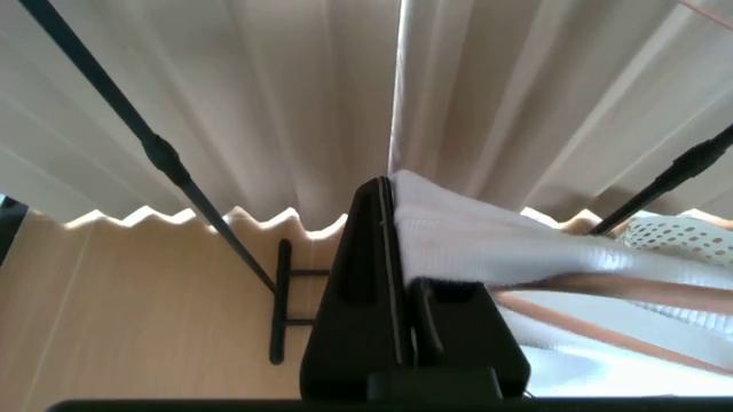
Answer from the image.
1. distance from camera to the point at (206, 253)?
135.6 cm.
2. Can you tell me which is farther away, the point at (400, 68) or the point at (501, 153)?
The point at (501, 153).
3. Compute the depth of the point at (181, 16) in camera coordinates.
61.3 cm.
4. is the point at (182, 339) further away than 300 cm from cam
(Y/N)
N.
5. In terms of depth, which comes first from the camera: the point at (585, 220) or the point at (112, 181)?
The point at (112, 181).
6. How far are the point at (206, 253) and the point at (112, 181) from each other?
38.5 cm.
